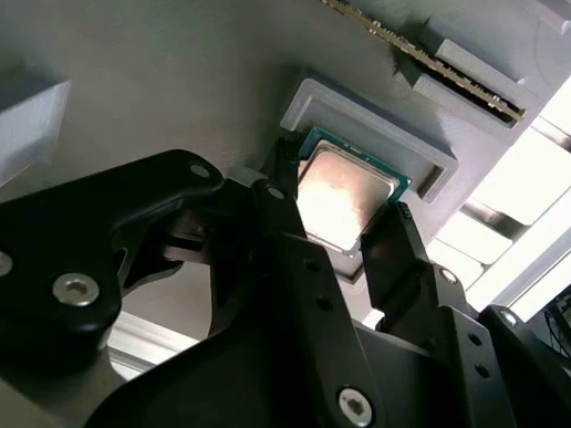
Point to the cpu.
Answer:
(340,196)

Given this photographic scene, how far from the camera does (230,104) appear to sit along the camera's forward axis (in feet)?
0.486

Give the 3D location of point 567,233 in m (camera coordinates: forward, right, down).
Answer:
(0.172, 0.115, 0.008)

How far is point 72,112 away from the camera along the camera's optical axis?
0.154 m

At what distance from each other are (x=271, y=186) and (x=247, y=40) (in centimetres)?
5.0

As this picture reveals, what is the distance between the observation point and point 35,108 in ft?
0.458

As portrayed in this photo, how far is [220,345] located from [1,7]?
0.132m

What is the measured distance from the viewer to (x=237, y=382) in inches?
2.64

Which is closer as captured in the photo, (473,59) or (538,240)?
(473,59)

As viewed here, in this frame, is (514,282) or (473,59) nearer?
(473,59)

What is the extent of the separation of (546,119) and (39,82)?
171 mm

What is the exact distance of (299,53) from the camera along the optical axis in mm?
138

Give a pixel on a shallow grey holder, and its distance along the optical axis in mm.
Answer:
[379, 124], 136 mm

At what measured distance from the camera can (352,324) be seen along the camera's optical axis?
79 millimetres

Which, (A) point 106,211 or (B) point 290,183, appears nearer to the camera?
(A) point 106,211

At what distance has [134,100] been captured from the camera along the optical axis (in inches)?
5.90

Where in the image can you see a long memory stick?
[396,43]

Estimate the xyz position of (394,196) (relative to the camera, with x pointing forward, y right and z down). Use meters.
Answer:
(0.148, 0.037, -0.006)

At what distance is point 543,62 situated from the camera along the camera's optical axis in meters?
0.133

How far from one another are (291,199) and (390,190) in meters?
0.044
